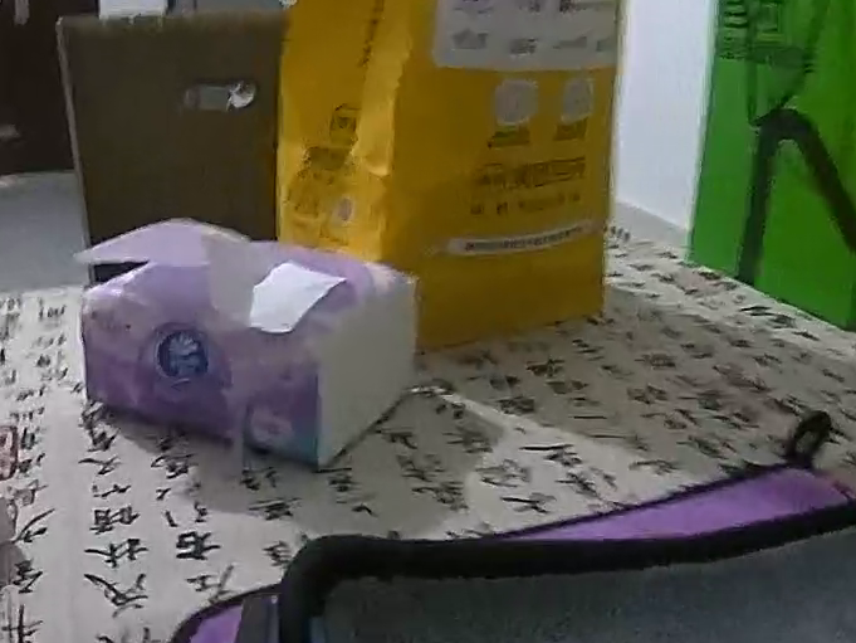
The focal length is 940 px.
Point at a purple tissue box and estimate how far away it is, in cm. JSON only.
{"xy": [277, 344], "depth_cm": 38.3}
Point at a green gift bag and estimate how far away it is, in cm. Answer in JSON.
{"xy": [828, 88], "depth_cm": 52.7}
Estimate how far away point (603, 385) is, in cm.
47.4
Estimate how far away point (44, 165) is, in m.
4.43
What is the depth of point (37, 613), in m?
0.31
